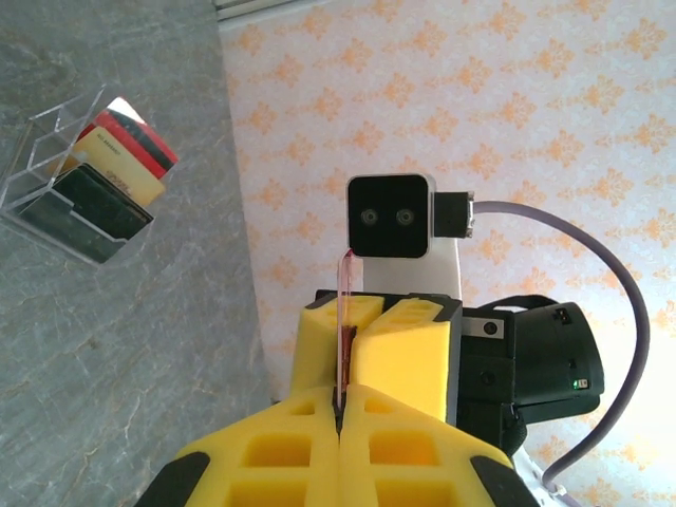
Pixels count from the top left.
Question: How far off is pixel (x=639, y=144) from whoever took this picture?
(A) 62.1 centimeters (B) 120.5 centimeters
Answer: A

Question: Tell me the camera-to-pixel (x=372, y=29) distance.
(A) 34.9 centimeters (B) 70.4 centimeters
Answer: B

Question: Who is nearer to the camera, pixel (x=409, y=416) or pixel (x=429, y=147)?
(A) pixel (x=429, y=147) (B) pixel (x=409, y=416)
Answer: B

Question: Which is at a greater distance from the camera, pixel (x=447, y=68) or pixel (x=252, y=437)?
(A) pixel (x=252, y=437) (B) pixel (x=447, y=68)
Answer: B

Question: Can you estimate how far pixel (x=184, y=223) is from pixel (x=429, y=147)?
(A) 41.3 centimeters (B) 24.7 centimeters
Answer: A

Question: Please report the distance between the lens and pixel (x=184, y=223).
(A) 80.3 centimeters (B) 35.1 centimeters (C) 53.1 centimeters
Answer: C

